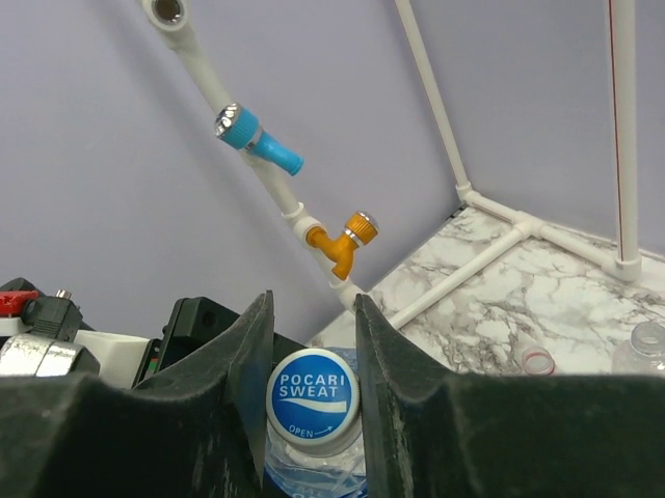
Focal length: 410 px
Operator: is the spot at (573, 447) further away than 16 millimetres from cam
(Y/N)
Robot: Y
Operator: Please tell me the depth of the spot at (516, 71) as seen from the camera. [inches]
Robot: About 24.2 inches from the camera.
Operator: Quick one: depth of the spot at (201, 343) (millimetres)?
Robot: It's 190 millimetres away.
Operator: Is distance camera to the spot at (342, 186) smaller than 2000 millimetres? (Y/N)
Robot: Y
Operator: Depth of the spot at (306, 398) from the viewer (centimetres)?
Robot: Estimated at 12.0 centimetres.
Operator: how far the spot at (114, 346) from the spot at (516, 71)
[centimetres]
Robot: About 65.7 centimetres, straight-line.
